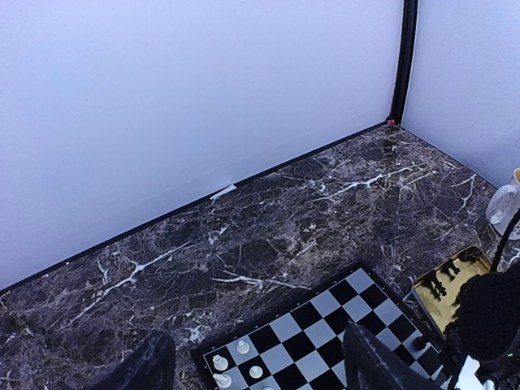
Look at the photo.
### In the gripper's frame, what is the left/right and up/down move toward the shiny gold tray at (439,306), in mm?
It's 276 mm right and 199 mm down.

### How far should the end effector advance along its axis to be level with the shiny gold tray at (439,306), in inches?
Approximately 6.8 in.

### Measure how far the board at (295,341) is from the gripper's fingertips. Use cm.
26.4 cm.

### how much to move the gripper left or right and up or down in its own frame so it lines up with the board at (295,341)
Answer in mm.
Go 50 mm right and 210 mm down.

